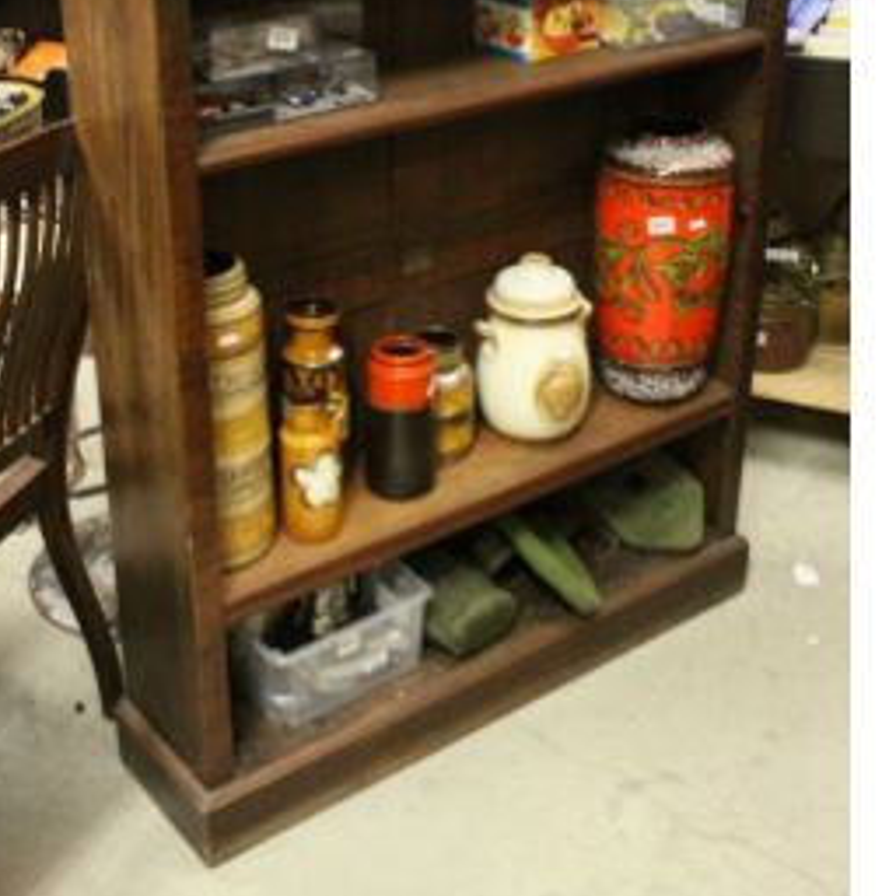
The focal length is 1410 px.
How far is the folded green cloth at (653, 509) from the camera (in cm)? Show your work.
Opposite edges: (585, 502), (705, 502)
Actual size ≈ 18.4 cm
Size in pixels = 705 - 585 = 120 px
Distance from the camera = focal length * actual size / size in pixels = 1410 * 18.4 / 120 = 216.2 cm
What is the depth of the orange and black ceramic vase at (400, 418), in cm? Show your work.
Opposite edges: (400, 335), (400, 502)
Actual size ≈ 21.0 cm
Size in pixels = 502 - 335 = 167 px
Distance from the camera = focal length * actual size / size in pixels = 1410 * 21.0 / 167 = 177.3 cm
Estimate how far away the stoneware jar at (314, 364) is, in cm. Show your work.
Opposite edges: (336, 310), (342, 444)
Actual size ≈ 16.1 cm
Size in pixels = sqrt((342 - 336)^2 + (444 - 310)^2) = 134 px
Distance from the camera = focal length * actual size / size in pixels = 1410 * 16.1 / 134 = 169.4 cm
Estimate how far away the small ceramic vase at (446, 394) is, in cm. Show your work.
Opposite edges: (441, 325), (462, 457)
Actual size ≈ 17.8 cm
Size in pixels = sqrt((462 - 441)^2 + (457 - 325)^2) = 134 px
Distance from the camera = focal length * actual size / size in pixels = 1410 * 17.8 / 134 = 187.3 cm
